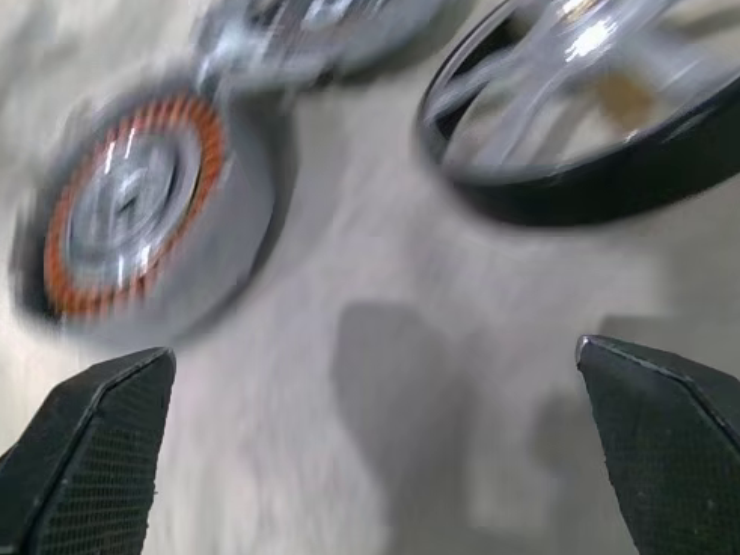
Question: Quick one: depth of pixel (588, 266)?
Answer: Around 13.1 cm.

Question: How long would a straight line from pixel (207, 349) to pixel (61, 61) be?
Answer: Around 23.7 cm, point to point.

Question: Which one is deeper in the image, pixel (538, 489) or pixel (151, 181)?
Answer: Pixel (151, 181) sits farther back.

Question: am i right that pixel (650, 55) is further from camera than pixel (207, 349)
Answer: No.

Question: Given pixel (470, 153) and pixel (61, 61), return the one closer to the camera.
Answer: It's pixel (470, 153).

